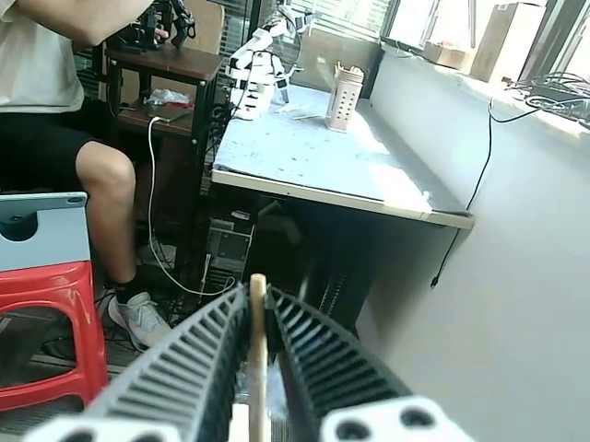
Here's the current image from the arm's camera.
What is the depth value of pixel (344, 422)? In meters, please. About 0.073 m
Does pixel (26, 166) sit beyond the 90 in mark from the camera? No
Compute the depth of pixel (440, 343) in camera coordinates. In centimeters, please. About 82.7 cm
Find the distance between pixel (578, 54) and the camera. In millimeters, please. About 899 mm
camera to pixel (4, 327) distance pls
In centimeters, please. About 101.5 cm
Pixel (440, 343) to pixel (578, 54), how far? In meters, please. About 0.690 m
